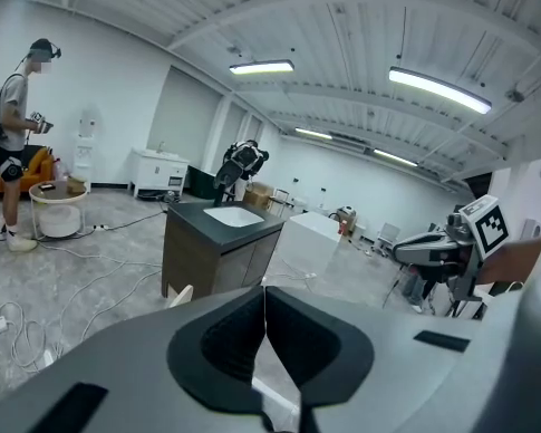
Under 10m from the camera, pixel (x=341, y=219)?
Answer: yes
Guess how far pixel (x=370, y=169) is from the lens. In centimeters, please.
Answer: Pixel (x=370, y=169) sits about 478.0cm away.
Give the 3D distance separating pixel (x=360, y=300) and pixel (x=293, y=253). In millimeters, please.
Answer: 1067mm
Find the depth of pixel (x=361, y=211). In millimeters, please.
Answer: Its depth is about 5064mm.
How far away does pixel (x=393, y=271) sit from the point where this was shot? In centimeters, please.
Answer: Somewhere near 315.8cm.
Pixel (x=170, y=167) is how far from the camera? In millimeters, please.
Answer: Estimated at 2735mm.
